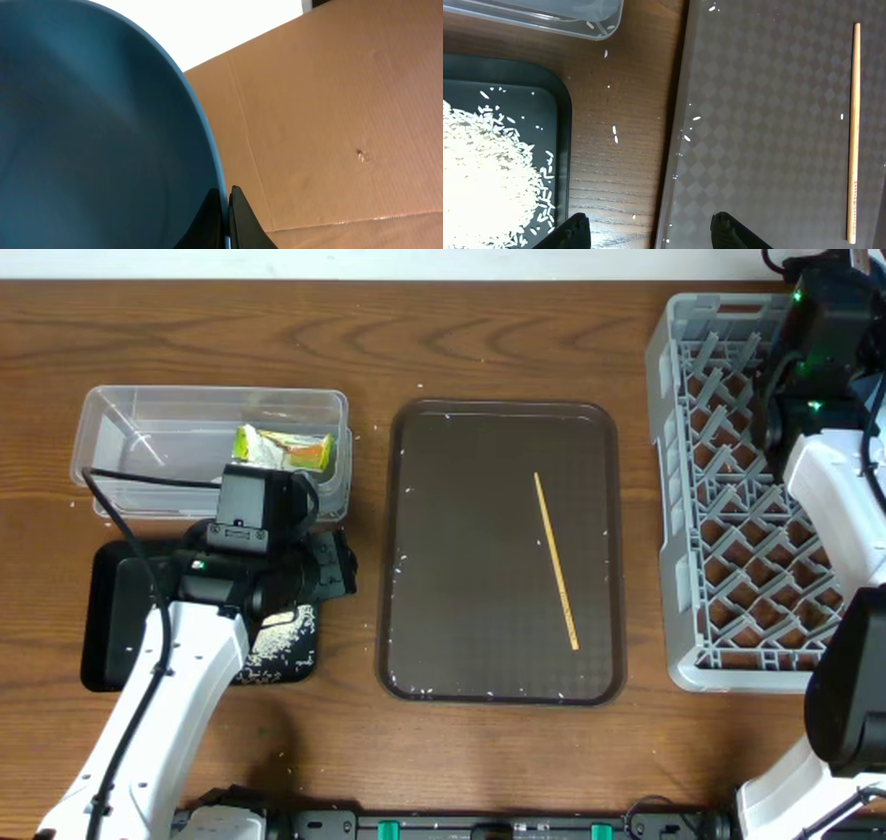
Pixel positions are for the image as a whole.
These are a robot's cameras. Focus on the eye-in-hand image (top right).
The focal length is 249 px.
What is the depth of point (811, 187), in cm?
26.1
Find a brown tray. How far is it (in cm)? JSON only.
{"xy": [769, 115], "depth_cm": 23.7}
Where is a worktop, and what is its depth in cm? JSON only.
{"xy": [625, 100], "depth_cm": 19.9}
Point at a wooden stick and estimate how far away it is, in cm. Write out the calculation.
Position in the image: (853, 130)
Endpoints: (850, 243), (857, 23)
Span in the image = sqrt((857 - 850)^2 + (243 - 23)^2) = 220 px
Actual span: about 24.3 cm
Depth = focal length * actual span / span in the image = 249 * 24.3 / 220 = 27.5 cm
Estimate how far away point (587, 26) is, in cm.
18.2
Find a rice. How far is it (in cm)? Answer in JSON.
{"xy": [464, 192], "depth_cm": 16.7}
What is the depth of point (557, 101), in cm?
18.1
